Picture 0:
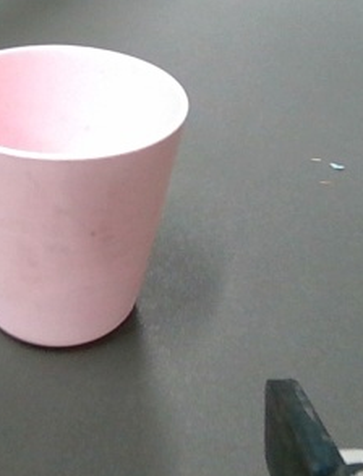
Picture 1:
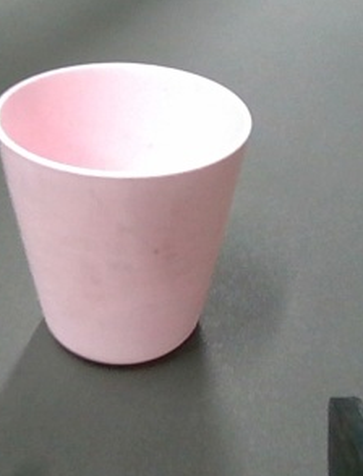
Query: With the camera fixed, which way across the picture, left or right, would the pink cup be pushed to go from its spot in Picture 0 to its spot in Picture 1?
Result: Right.
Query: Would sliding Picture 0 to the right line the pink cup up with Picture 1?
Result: Yes.
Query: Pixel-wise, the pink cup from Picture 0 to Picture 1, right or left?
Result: Right.
